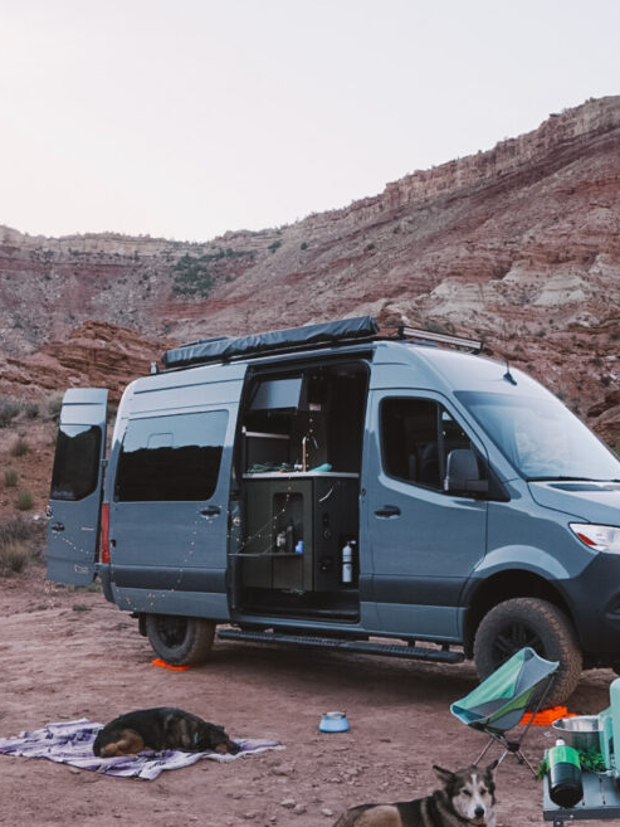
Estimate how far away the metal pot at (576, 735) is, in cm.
360.2
